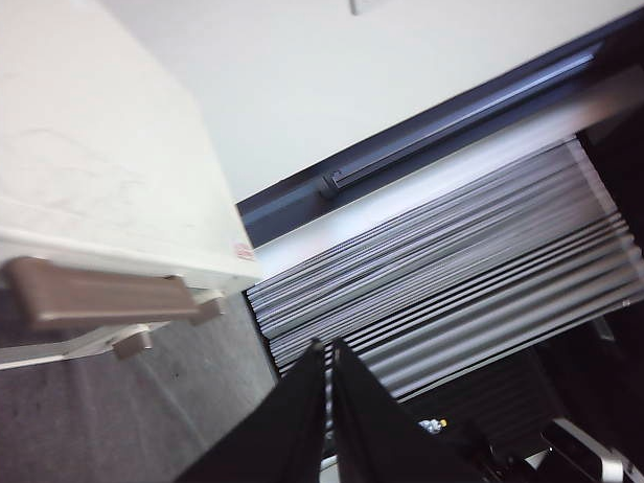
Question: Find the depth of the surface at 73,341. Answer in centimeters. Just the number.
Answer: 38.0

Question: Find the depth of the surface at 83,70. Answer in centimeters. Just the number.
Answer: 27.0

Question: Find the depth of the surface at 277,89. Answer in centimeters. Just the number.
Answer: 101.9

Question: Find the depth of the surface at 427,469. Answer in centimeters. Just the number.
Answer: 6.7

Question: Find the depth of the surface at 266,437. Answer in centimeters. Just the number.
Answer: 7.7

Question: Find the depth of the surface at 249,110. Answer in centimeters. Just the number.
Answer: 105.0

